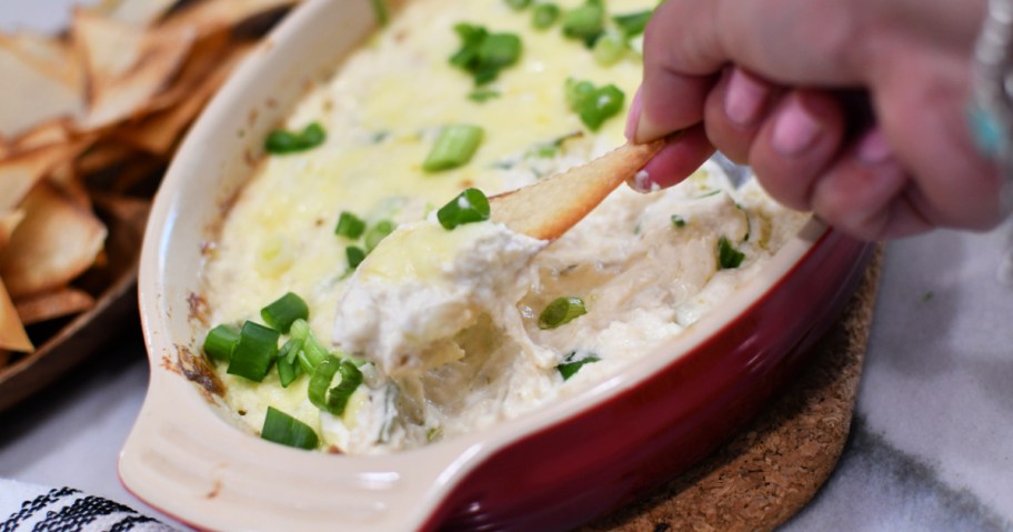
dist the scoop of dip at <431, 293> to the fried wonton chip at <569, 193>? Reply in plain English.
Looks like 1.6 inches.
